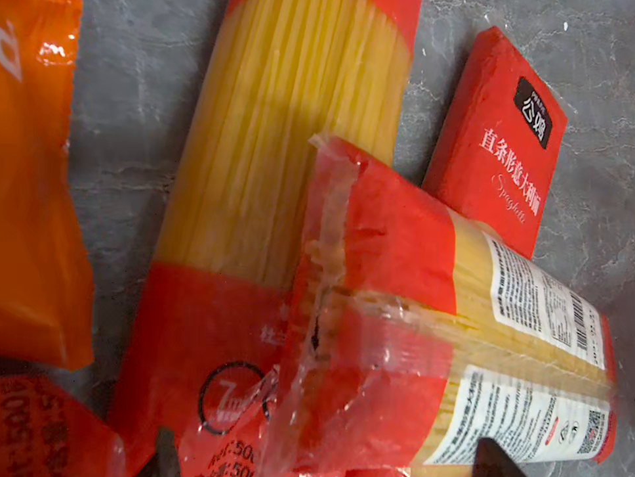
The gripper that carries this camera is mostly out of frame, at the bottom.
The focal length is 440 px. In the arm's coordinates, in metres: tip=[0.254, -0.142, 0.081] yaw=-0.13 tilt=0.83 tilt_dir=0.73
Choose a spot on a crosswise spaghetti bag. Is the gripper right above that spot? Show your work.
Crosswise spaghetti bag: at (445, 341)
Going straight down, the gripper lands at: (287, 449)
Offset right in the picture ≈ 0.051 m
Offset up in the picture ≈ 0.019 m
Picture right, in the arm's axes = (cos(yaw), sin(yaw)) = (cos(-0.13), sin(-0.13)) = (0.992, -0.130)
Picture up, in the arm's axes = (-sin(yaw), cos(yaw)) = (0.130, 0.992)
Move = offset right × picture right + offset up × picture up = 0.051 × (0.992, -0.130) + 0.019 × (0.130, 0.992) = (0.053, 0.012) m
Target = tip + move = (0.254, -0.142) + (0.053, 0.012) = (0.307, -0.130) m
Length of the move = √(0.053² + 0.012²) = 0.054 m
Lined up (within 0.02 m)? 0.054 ≥ 0.02, so no
